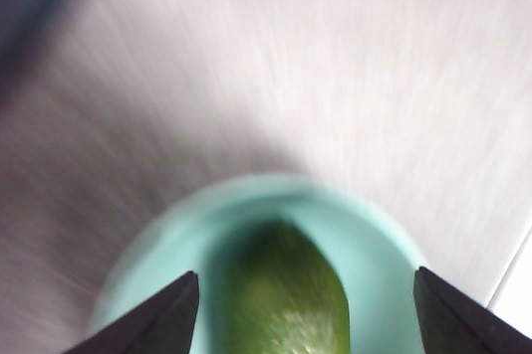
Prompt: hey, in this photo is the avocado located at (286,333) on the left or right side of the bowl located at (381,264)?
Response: left

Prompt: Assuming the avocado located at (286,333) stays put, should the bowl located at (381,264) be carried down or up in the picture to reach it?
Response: down

